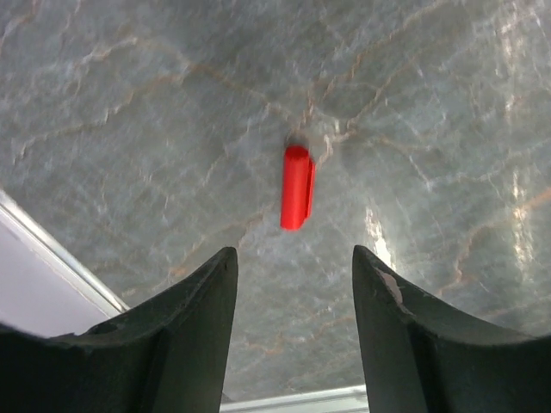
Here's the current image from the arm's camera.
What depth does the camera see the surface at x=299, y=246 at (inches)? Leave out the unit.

8.1

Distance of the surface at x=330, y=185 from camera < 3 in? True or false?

False.

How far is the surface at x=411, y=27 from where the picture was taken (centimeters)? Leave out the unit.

13.1

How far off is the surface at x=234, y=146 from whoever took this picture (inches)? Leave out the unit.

6.7

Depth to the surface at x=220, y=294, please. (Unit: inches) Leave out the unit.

4.4

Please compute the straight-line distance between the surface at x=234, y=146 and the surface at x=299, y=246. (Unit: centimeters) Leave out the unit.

6.9

